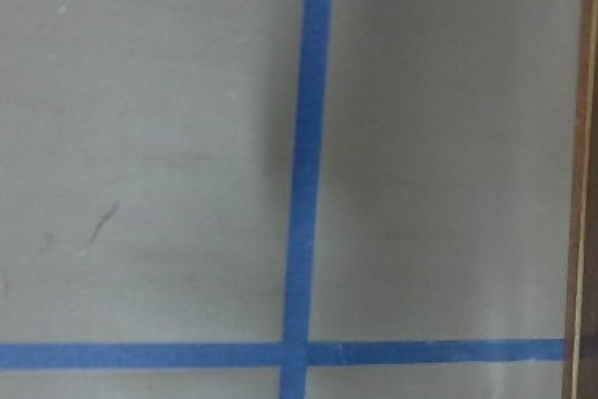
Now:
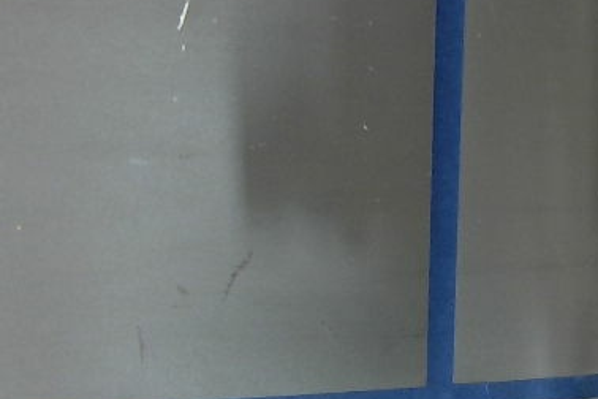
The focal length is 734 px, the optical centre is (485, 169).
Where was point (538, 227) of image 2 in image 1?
[395, 199]
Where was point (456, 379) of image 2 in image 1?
[311, 337]
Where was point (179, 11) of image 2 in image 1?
out of view
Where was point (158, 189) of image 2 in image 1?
[30, 139]
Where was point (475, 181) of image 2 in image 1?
[336, 152]
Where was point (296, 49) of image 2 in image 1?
[169, 19]
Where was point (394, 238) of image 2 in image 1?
[256, 200]
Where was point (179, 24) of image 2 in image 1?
out of view
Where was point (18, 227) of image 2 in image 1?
out of view
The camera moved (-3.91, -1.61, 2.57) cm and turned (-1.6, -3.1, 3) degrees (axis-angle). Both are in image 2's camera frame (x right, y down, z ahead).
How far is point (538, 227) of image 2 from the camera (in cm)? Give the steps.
In image 1: (395, 199)
Lens distortion: small
Without the rotation = (395, 199) rotated by (1.6, 3.1, -3) degrees = (436, 182)
Shift in x = 436 - 538 = -102 px
Pixels from centre = 436 - 485 = -49 px
Depth = (focal length · move right - pixels from centre · move ahead) / shift = (734 · (-3.91) - (-49) · 2.57) / (-102) = (-2869.94 - (-125.93)) / (-102) = -2744.01 / (-102) = 26.9 cm
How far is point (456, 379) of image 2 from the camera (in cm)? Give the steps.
In image 1: (311, 337)
Lens distortion: small
Without the rotation = (311, 337) rotated by (1.6, 3.1, -3) degrees = (362, 322)
Shift in x = 362 - 456 = -94 px
Pixels from centre = 362 - 485 = -123 px
Depth = (focal length · move right - pixels from centre · move ahead) / shift = (734 · (-3.91) - (-123) · 2.57) / (-94) = (-2869.94 - (-316.11)) / (-94) = -2553.83 / (-94) = 27.2 cm
